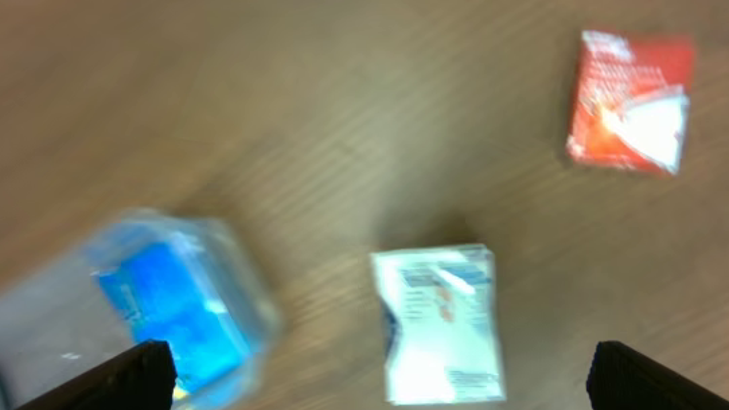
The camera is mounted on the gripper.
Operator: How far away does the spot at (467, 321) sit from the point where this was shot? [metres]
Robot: About 0.296m.
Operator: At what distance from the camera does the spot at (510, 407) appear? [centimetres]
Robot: About 33.7cm.
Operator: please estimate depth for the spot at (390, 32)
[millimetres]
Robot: About 332mm.
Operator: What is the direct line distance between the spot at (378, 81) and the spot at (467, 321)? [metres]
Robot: About 0.189m.
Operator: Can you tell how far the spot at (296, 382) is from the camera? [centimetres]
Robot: About 35.8cm.
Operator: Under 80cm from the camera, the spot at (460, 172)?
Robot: Yes.
